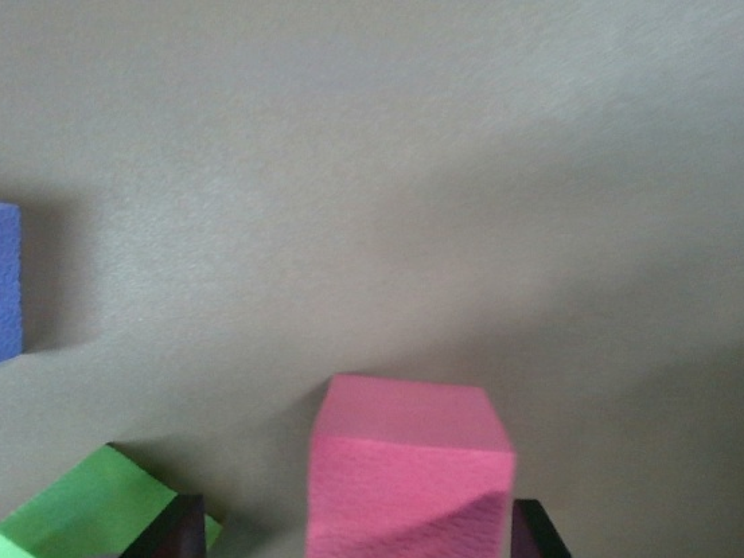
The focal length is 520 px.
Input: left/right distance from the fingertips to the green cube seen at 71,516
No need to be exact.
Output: left by 4 inches
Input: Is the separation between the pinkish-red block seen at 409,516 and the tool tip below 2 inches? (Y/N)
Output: Y
